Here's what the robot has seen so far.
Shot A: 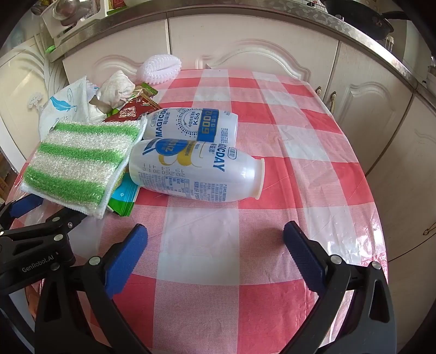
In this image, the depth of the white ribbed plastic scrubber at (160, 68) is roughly 25.9 cm.
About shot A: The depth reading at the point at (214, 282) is 9.3 cm.
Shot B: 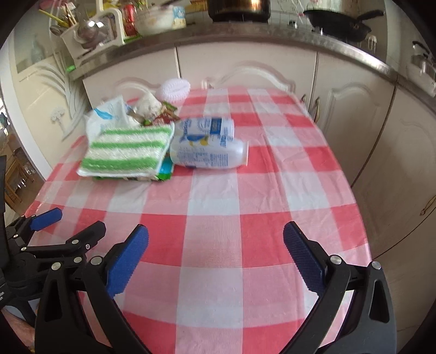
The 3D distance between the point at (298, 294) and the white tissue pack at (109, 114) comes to 36.4 cm.
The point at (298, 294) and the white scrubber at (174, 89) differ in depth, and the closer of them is the point at (298, 294).
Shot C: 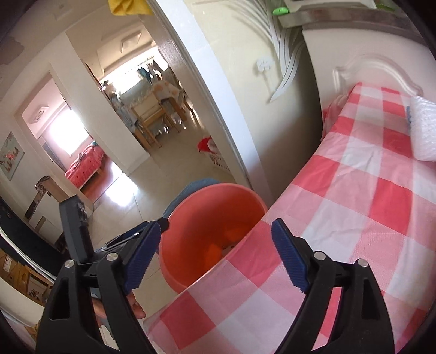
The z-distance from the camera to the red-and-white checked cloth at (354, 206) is 12.4 cm.
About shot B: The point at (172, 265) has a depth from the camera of 13.6 cm.
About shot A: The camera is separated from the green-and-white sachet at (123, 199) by 11.9 cm.
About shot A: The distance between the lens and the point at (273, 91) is 25.7 cm.
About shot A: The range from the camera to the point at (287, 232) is 10.4 cm.
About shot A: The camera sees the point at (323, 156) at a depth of 16.0 cm.
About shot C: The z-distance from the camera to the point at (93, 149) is 314.3 cm.
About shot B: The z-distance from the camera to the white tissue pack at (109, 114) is 23.8 cm.
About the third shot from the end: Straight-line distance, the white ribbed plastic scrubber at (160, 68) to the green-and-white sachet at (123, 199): 27.0 cm.
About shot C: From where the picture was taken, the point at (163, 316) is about 13.5 cm away.
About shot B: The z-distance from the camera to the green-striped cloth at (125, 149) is 18.4 cm.
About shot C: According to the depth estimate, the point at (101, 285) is 4.6 cm from the camera.
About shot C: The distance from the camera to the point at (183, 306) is 13.8 cm.
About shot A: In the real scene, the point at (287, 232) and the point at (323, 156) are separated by 11.1 cm, point to point.
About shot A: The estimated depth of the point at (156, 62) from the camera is 24.6 cm.
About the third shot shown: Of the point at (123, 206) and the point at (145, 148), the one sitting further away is the point at (145, 148).
